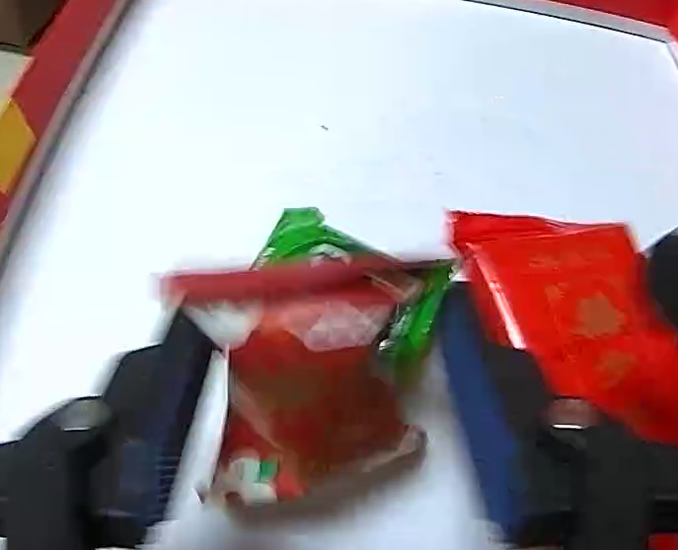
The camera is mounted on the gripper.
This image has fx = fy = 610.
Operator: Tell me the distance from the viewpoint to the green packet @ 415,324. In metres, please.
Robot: approx. 0.126 m
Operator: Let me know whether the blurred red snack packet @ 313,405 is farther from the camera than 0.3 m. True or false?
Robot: false
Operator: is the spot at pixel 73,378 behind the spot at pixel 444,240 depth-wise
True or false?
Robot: false
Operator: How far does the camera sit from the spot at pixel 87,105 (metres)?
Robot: approx. 0.191 m
